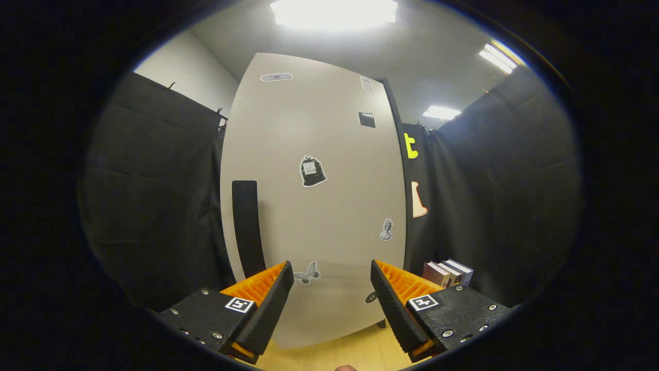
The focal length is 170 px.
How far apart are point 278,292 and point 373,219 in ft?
0.81

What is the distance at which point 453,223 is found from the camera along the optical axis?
90.2 centimetres

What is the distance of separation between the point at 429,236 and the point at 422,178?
0.51m

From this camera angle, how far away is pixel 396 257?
328mm

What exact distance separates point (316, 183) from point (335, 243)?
122 millimetres

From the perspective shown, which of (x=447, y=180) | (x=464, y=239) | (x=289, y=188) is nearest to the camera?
(x=289, y=188)

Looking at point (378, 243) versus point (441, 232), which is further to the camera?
point (441, 232)

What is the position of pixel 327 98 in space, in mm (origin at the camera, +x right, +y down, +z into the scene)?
(-7, -209, 289)

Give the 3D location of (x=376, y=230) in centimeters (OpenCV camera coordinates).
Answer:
(9.2, 9.3, 31.0)

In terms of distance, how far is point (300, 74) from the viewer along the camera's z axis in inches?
10.60

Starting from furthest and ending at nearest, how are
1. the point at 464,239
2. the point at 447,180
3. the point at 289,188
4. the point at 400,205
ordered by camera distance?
1. the point at 447,180
2. the point at 464,239
3. the point at 400,205
4. the point at 289,188

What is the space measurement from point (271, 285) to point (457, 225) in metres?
1.22

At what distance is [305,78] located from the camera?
27.3 cm

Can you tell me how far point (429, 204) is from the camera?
42.37 inches

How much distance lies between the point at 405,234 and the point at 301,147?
0.31 m

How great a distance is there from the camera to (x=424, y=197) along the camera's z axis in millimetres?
1098

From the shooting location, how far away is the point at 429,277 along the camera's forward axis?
0.48m

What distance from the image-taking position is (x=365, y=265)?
0.29 metres

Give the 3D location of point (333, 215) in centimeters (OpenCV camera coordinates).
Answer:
(0.6, 5.1, 27.7)

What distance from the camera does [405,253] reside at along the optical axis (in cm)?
34.1

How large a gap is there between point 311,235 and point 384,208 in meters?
0.16

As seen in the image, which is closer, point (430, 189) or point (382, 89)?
point (382, 89)

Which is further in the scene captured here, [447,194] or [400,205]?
[447,194]
